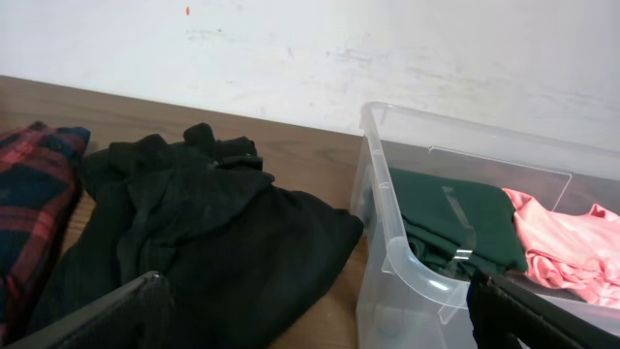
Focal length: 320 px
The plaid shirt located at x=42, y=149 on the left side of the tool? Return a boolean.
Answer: true
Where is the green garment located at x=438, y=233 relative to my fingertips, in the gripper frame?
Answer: You'd move 12.1 centimeters right, 10.8 centimeters down and 17.3 centimeters forward.
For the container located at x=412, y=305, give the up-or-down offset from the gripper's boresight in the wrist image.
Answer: You need 7.6 centimeters down.
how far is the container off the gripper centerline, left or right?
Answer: Around 5.9 centimeters right.
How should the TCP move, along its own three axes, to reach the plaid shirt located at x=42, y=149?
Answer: The hand-frame displacement from the fingertips to the plaid shirt located at x=42, y=149 is 27.8 centimeters left, 4.6 centimeters down and 22.9 centimeters forward.
